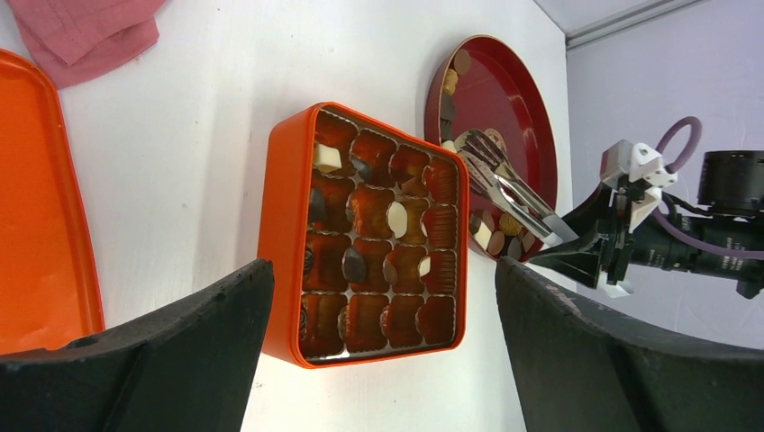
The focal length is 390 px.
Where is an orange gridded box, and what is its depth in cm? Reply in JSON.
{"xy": [386, 315], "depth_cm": 31.6}
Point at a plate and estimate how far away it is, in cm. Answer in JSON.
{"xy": [497, 96], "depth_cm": 55.4}
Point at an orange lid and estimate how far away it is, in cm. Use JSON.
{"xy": [51, 315], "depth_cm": 20.2}
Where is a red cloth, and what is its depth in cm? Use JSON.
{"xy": [83, 35], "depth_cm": 21.4}
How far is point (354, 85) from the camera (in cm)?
36.8
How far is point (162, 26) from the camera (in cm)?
25.3
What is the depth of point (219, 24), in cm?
28.0
